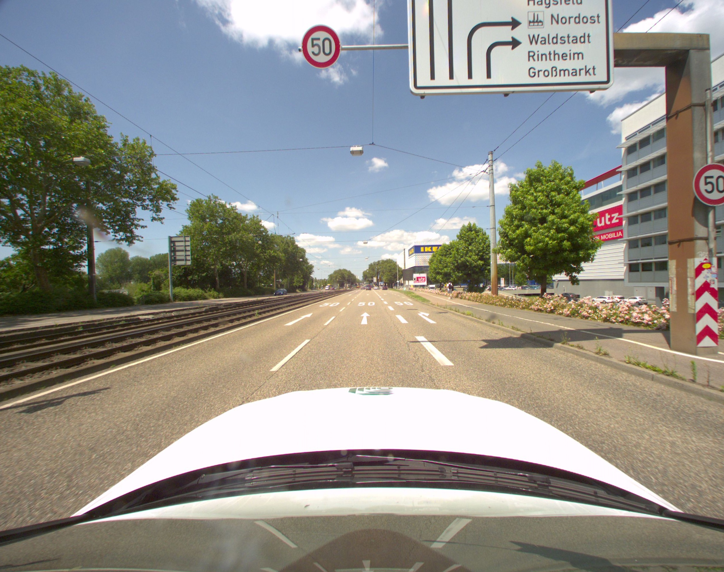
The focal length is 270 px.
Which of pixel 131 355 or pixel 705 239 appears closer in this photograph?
pixel 131 355

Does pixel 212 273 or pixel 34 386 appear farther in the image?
pixel 212 273

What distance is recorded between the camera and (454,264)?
27.2 m

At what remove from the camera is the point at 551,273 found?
44.6 ft

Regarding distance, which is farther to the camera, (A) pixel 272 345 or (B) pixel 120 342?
(B) pixel 120 342

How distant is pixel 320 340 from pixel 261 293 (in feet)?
186

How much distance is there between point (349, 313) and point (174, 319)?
984 centimetres

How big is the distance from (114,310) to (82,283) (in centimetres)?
802

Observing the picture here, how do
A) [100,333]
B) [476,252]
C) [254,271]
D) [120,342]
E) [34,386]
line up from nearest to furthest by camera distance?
[34,386] → [120,342] → [100,333] → [476,252] → [254,271]

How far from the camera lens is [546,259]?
13464 millimetres

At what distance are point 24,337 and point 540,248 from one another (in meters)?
20.2

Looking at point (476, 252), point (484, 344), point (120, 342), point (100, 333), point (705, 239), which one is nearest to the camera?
point (484, 344)

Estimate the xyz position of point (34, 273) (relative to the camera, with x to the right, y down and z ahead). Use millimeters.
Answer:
(-25041, -830, 20374)

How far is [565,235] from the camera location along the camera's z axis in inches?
484

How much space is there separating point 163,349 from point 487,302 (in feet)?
58.0

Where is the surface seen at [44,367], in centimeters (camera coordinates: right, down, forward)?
(-744, 188, 624)

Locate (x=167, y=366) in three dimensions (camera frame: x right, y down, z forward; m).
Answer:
(-4.22, 1.71, 5.71)

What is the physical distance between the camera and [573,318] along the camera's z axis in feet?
34.3

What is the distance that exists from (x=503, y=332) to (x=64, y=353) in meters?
12.5

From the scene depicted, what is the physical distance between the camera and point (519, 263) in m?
13.9

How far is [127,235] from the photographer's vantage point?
20588 millimetres

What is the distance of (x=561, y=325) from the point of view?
28.7 feet

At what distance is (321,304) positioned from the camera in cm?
2435
